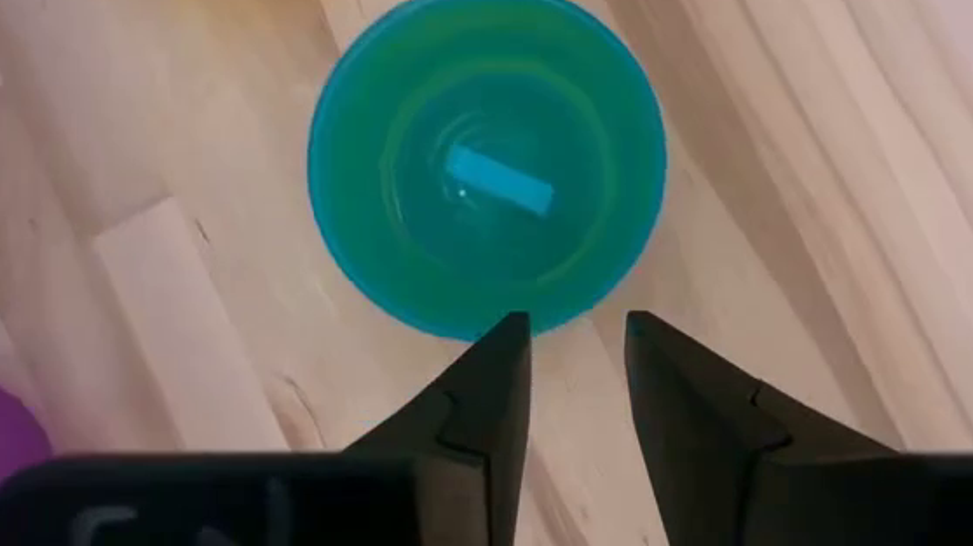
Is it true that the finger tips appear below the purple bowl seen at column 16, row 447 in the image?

no

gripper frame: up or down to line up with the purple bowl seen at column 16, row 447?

down

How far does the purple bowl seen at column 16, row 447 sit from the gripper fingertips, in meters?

0.264 metres

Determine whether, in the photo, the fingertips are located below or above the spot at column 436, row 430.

above

